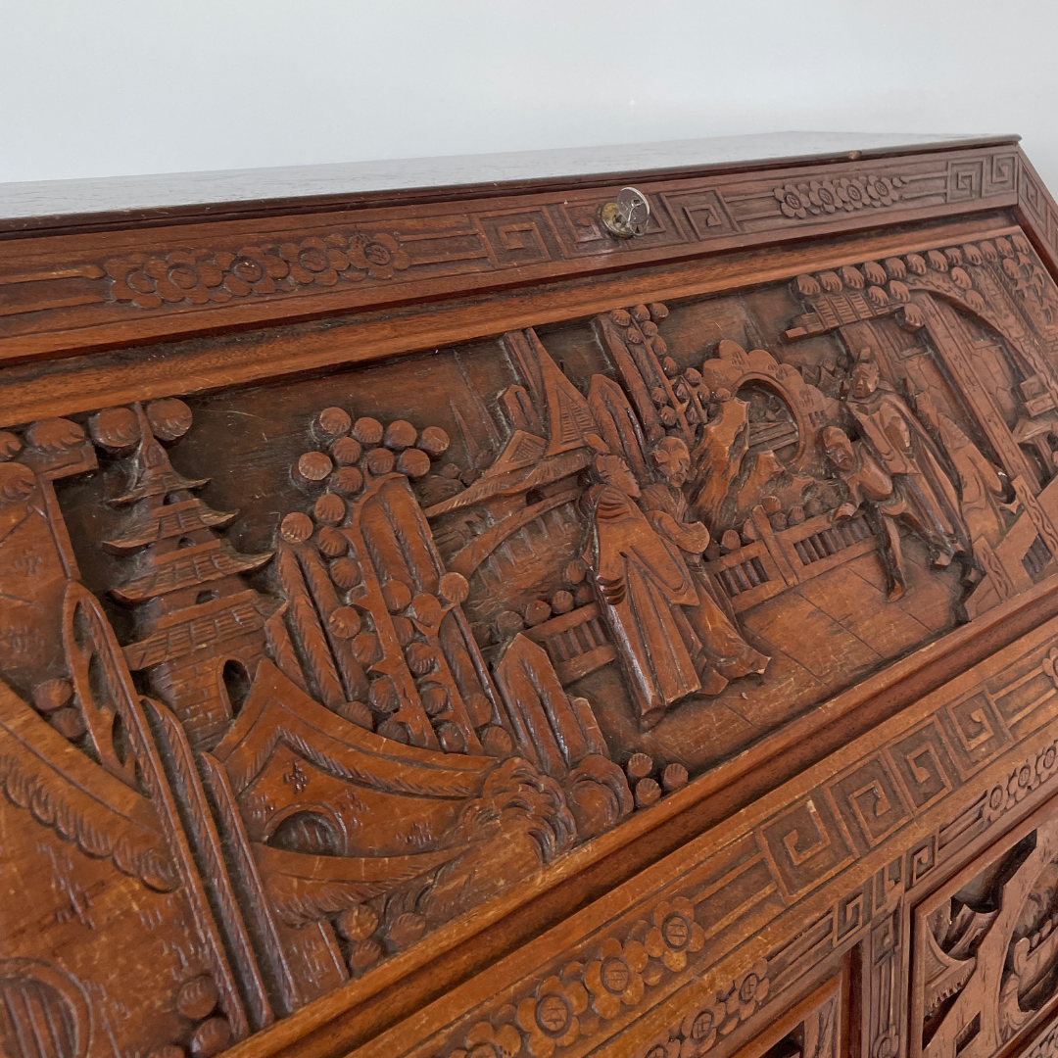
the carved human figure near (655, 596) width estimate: 49 millimetres.
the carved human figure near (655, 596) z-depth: 592 millimetres.
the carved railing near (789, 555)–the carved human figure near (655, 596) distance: 101 millimetres.
